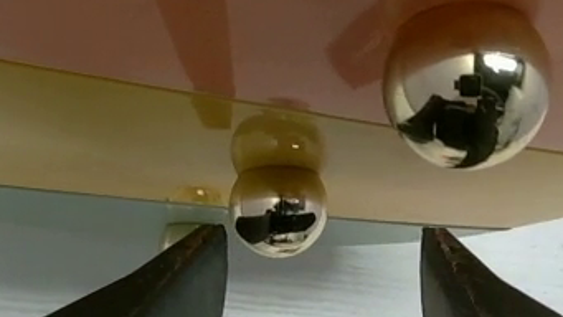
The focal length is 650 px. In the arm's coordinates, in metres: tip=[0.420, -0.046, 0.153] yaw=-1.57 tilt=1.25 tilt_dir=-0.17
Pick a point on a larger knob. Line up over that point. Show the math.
Larger knob: pixel (468, 85)
Where the gripper would land: (320, 241)
Gap right in the picture ≈ -0.016 m, after correcting for the viewing angle (in raw pixels, the point is right of the landing spot)
Gap up in the picture ≈ 0.004 m
Picture right, in the arm's axes = (cos(yaw), sin(yaw)) = (cos(-1.57), sin(-1.57)) = (0.001, -1.000)
Picture up, in the arm's axes = (-sin(yaw), cos(yaw)) = (1.000, 0.001)
Move = gap right × picture right + gap up × picture up = -0.016 × (0.001, -1.000) + 0.004 × (1.000, 0.001) = (0.004, 0.016) m
Goal = tip + move = (0.420, -0.046) + (0.004, 0.016) = (0.424, -0.030) m
Distance to move = √(0.004² + 0.016²) = 0.016 m
Already lined up (within 0.02 m)? 0.016 < 0.02, so yes
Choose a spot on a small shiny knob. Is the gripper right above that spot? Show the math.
Small shiny knob: pixel (278, 212)
Where the gripper would land: (320, 241)
Gap right in the picture ≈ -0.015 m
Gap up in the picture ≈ 0.003 m
Picture right, in the arm's axes = (cos(yaw), sin(yaw)) = (cos(-1.57), sin(-1.57)) = (0.001, -1.000)
Picture up, in the arm's axes = (-sin(yaw), cos(yaw)) = (1.000, 0.001)
Move = gap right × picture right + gap up × picture up = -0.015 × (0.001, -1.000) + 0.003 × (1.000, 0.001) = (0.003, 0.015) m
Goal = tip + move = (0.420, -0.046) + (0.003, 0.015) = (0.423, -0.031) m
Distance to move = √(0.003² + 0.015²) = 0.015 m
Lined up (within 0.02 m)? 0.015 < 0.02, so yes
